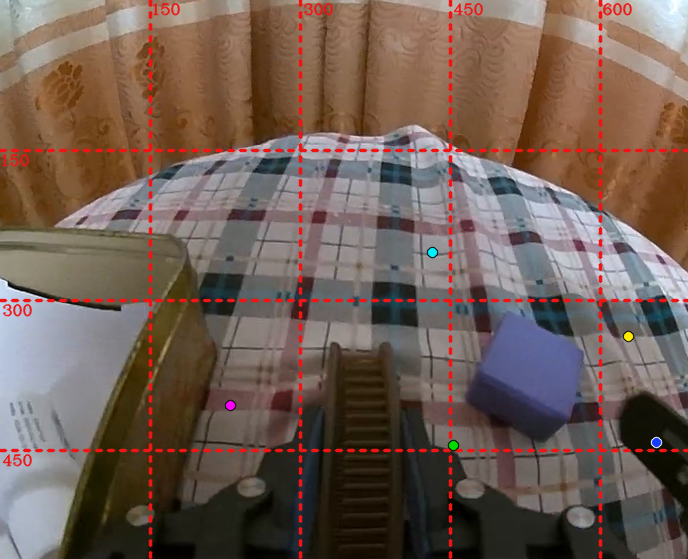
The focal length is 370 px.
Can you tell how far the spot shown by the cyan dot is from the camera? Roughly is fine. 19cm.
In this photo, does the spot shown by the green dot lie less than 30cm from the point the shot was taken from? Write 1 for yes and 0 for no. 1
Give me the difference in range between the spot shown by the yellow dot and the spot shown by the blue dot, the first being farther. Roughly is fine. 8cm.
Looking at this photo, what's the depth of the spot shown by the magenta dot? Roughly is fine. 13cm.
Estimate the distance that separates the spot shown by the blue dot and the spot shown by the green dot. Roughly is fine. 7cm.
